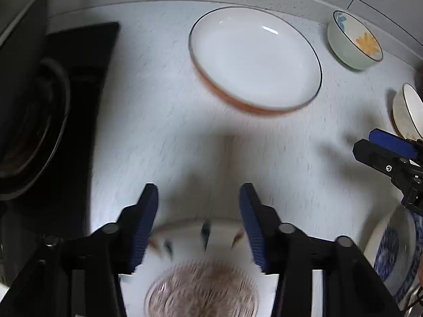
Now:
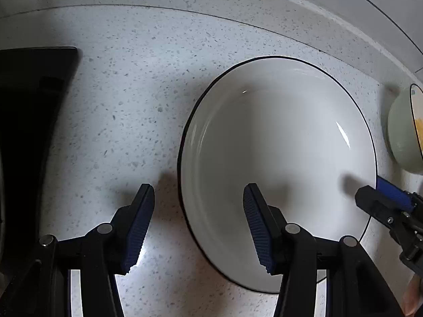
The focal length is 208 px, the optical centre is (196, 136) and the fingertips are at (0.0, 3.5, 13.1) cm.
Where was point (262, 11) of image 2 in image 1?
out of view
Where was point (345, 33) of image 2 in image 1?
out of view
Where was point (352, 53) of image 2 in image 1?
[288, 5]
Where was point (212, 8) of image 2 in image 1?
out of view
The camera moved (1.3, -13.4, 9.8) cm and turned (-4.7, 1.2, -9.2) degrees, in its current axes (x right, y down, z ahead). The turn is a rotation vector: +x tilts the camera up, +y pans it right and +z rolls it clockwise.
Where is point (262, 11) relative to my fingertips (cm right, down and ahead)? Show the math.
In image 1: out of view, so can't triangulate
Estimated depth ≈ 16.9 cm
Right of the camera ≈ 6.4 cm
Down from the camera ≈ -12.2 cm
From the fingertips = (right, down, depth) − fingertips = (6.4, -12.2, 16.9) − (0.0, 3.5, 13.1) = (6.4, -15.7, 3.8) cm
Between the fingers? no
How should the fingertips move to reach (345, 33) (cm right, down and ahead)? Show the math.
In image 1: out of view, so can't triangulate
Estimated depth ≈ 16.6 cm
Right of the camera ≈ 16.5 cm
Down from the camera ≈ -11.5 cm
From the fingertips = (right, down, depth) − fingertips = (16.5, -11.5, 16.6) − (0.0, 3.5, 13.1) = (16.5, -15.0, 3.5) cm
Between the fingers? no
